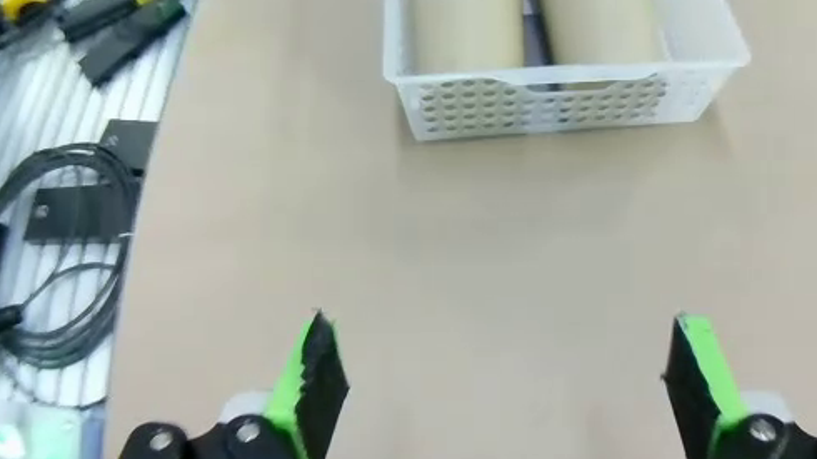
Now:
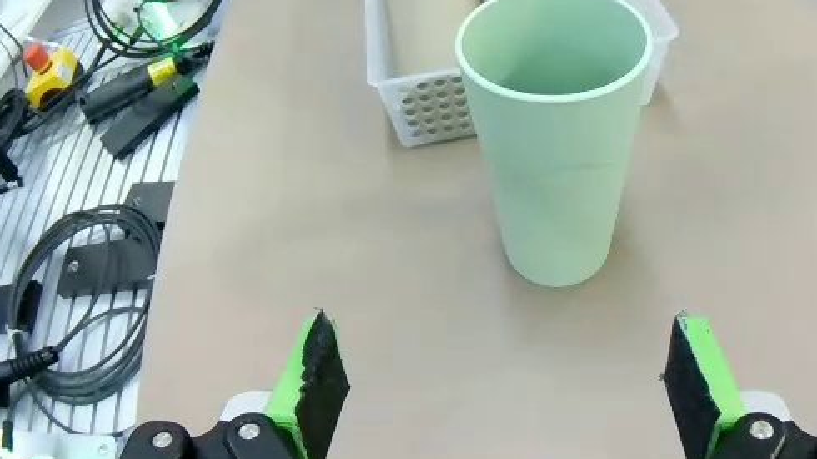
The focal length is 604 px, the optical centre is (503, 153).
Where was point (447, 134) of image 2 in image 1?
[468, 132]
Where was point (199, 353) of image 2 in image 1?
[175, 367]
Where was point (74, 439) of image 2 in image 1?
[38, 410]
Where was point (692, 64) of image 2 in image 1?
[745, 76]
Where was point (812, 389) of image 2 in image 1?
out of view
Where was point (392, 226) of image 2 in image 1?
[398, 238]
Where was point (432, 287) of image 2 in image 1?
[441, 321]
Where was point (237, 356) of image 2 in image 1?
[218, 377]
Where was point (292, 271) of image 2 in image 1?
[282, 281]
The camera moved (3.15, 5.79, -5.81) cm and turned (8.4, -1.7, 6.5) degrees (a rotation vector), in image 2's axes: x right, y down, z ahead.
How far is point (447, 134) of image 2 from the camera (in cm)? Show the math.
Same point in image 1: (468, 132)
Lens distortion: small
Without the rotation = (468, 132) rotated by (-8.4, 1.7, -6.5) degrees = (489, 224)
Disparity in y = 224 - 134 = 90 px
Pixels from centre = 224 - 153 = 71 px
Depth = (focal length · move down - pixels from centre · move ahead) / disparity = (604 · 5.79 - 71 · (-5.81)) / 90 = (3497.16 - (-412.51)) / 90 = 3909.67 / 90 = 43.4 cm
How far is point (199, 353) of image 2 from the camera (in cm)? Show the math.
Same point in image 1: (175, 367)
Lens distortion: too large to triangulate
Depth by eye ≈ 33.6 cm
